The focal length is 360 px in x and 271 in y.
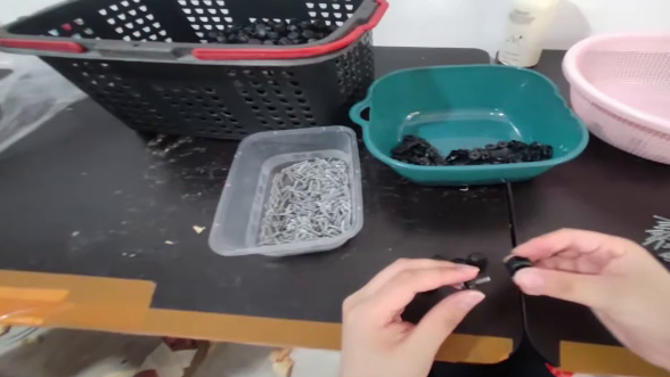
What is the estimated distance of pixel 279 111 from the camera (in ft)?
1.318

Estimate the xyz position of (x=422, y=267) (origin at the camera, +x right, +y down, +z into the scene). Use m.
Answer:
(0.056, 0.065, 0.235)

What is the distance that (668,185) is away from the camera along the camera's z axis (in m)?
0.349

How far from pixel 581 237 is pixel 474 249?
4.18 inches

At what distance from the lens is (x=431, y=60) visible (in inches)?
22.84

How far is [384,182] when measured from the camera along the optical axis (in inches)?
15.63

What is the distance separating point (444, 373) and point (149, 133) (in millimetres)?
578

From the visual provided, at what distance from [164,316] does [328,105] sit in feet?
0.919

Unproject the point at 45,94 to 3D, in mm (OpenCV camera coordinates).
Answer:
(-388, -179, 579)

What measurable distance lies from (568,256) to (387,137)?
243 mm

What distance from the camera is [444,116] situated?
42.9cm

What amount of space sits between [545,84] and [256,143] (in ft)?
1.052

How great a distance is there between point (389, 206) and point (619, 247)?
0.209m

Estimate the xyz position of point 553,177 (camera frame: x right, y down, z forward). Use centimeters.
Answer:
(28.3, -1.5, 43.2)

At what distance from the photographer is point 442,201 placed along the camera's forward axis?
367mm

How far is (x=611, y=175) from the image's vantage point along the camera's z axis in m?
0.389

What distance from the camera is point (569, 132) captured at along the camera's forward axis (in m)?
0.317

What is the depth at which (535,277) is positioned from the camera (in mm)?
218
